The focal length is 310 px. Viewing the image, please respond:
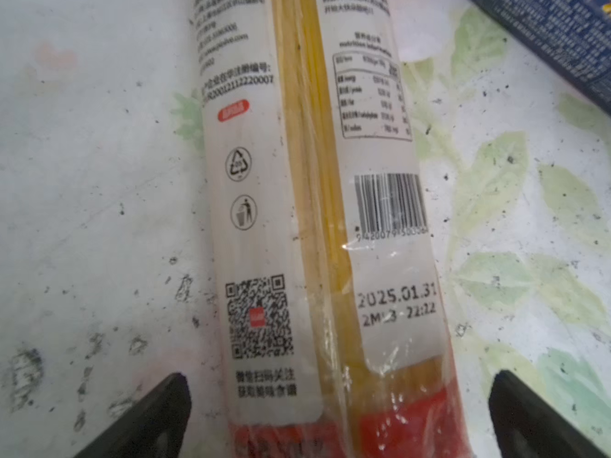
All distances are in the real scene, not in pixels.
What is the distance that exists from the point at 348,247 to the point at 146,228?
83 mm

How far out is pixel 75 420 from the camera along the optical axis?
0.402 ft

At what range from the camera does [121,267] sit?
0.425ft

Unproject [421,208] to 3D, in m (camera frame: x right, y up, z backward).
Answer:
(0.042, 0.007, -0.106)

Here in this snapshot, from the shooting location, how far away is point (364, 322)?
0.319 feet

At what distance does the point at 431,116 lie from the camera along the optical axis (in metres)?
0.141

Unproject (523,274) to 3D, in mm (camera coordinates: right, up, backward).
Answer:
(101, -20, -133)

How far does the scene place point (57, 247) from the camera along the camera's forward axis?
0.426 feet

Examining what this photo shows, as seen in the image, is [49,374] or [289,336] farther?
[49,374]

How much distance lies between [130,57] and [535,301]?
8.10 inches

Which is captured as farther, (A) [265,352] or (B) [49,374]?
(B) [49,374]

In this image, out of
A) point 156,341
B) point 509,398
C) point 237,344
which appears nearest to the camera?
point 509,398

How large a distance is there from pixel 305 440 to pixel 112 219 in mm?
104

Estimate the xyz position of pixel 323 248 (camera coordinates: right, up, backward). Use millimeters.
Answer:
(6, -5, -100)

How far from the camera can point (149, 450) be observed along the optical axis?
0.281ft

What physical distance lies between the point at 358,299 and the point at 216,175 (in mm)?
62

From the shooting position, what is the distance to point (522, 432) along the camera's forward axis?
0.078m

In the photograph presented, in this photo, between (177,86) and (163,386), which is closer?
(163,386)

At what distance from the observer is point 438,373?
3.94 inches

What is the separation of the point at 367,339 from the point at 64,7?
7.02 inches

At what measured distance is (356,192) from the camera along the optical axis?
0.335 feet

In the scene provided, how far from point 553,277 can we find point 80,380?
7.80 inches

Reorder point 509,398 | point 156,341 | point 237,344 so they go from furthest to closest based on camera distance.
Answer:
point 156,341, point 237,344, point 509,398
